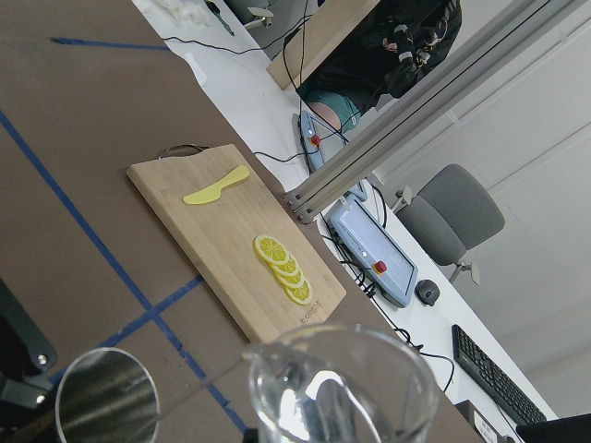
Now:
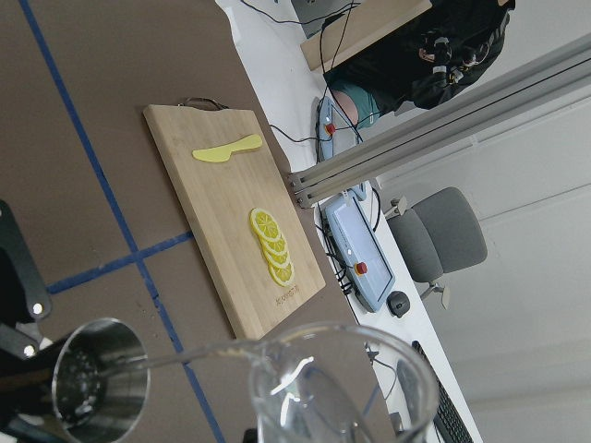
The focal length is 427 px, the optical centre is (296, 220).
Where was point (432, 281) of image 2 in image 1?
[458, 261]
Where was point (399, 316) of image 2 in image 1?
[431, 304]
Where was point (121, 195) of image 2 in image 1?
[123, 257]
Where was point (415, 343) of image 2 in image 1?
[454, 328]
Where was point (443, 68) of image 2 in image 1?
[408, 54]
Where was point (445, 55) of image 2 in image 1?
[407, 41]
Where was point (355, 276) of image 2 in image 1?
[376, 276]
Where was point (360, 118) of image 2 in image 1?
[342, 122]
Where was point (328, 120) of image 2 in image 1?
[311, 132]
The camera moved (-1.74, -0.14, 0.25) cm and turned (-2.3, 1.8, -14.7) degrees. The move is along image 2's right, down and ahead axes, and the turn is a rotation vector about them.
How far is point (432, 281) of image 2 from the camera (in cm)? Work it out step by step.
Same point in image 1: (458, 261)
Lens distortion: small
Without the rotation = (458, 261) rotated by (2.3, -1.8, 14.7) degrees = (429, 281)
Shift in x = 429 − 432 = -3 px, too small to triangulate
Depth by eye ≈ 231.8 cm
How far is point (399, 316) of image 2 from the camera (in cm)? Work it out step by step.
Same point in image 1: (431, 304)
Lens distortion: small
Without the rotation = (431, 304) rotated by (2.3, -1.8, 14.7) degrees = (392, 315)
Shift in x = 392 − 399 = -7 px, too small to triangulate
Depth by eye ≈ 123.6 cm
